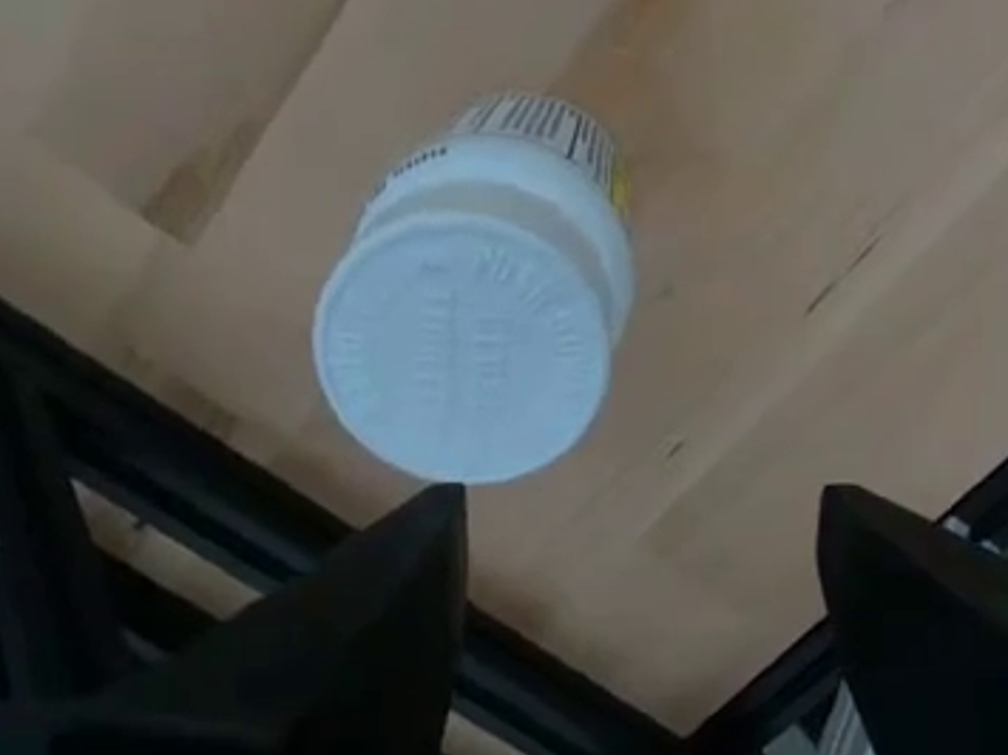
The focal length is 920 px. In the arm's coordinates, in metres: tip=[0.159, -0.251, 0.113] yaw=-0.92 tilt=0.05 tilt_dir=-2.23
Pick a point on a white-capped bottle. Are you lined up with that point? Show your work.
White-capped bottle: pixel (481, 322)
Going straight down, the gripper lands at: (608, 245)
Error right in the image ≈ -0.023 m
Error up in the image ≈ 0.013 m (measured parallel to the ground, though from here the point appears below the landing spot)
Image right, in the arm's axes = (cos(yaw), sin(yaw)) = (cos(-0.92), sin(-0.92)) = (0.606, -0.796)
Image up, in the arm's axes = (-sin(yaw), cos(yaw)) = (0.796, 0.606)
Move = error right × image right + error up × image up = -0.023 × (0.606, -0.796) + 0.013 × (0.796, 0.606) = (-0.004, 0.026) m
New position = tip + move = (0.159, -0.251) + (-0.004, 0.026) = (0.155, -0.225) m
Length of the move = √((-0.004)² + 0.026²) = 0.026 m
Lined up (within 0.02 m)? 0.026 ≥ 0.02, so no
